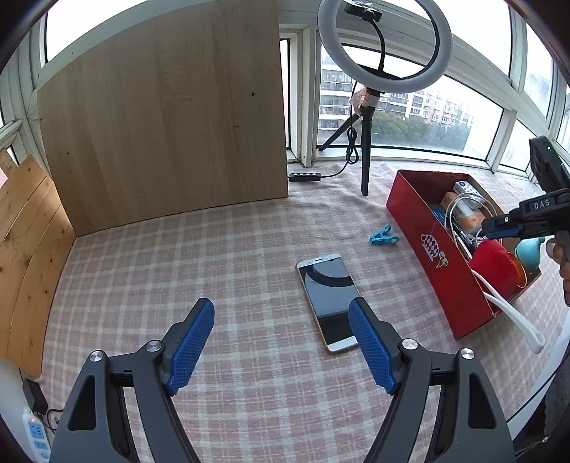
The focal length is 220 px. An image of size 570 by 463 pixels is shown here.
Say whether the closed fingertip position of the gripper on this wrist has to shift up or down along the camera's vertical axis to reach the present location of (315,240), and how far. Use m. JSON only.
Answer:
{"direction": "up", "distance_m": 0.035}

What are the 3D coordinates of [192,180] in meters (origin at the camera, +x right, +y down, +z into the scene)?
(-0.168, -0.114, 0.379)

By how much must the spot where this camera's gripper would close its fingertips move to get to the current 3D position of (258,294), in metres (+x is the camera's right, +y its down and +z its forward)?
(-0.032, 0.040, 0.168)

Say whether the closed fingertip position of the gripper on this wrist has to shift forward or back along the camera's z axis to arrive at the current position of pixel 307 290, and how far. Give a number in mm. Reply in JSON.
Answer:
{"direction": "forward", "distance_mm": 161}

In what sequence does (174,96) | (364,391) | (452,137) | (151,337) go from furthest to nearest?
(452,137) > (174,96) > (151,337) > (364,391)

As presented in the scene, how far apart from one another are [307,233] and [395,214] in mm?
182

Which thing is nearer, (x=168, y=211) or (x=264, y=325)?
(x=264, y=325)

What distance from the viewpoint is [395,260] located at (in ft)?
1.08

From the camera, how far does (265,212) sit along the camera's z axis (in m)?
0.41

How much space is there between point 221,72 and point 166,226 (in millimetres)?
306

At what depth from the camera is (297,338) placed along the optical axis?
0.26 meters

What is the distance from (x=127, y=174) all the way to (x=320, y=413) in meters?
0.50

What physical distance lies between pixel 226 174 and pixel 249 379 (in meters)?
0.34

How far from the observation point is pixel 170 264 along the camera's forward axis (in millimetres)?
334

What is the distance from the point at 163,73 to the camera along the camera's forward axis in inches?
9.65

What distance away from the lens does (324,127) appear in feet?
1.62

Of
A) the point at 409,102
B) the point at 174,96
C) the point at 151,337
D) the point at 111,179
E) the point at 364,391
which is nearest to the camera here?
the point at 364,391

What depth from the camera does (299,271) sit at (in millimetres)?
312

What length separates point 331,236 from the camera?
1.202 feet

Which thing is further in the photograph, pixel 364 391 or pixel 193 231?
pixel 193 231

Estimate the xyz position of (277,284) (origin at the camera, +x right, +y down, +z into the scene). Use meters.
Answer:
(-0.005, 0.062, 0.309)

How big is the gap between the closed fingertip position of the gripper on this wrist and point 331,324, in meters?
0.16

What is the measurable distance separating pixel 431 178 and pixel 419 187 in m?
0.04

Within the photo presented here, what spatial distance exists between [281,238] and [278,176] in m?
0.12

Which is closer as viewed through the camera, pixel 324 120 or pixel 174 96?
pixel 174 96

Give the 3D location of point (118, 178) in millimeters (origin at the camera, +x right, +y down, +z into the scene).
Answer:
(-327, -126, 336)

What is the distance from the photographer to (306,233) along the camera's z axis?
0.37 metres
